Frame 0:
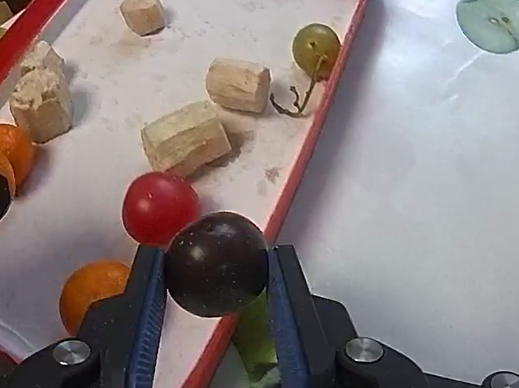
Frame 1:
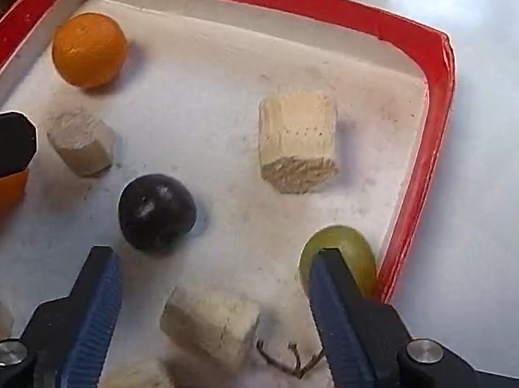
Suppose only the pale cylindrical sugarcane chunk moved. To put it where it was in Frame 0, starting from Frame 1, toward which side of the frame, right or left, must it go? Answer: left
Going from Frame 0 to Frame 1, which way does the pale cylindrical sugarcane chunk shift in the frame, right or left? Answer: right
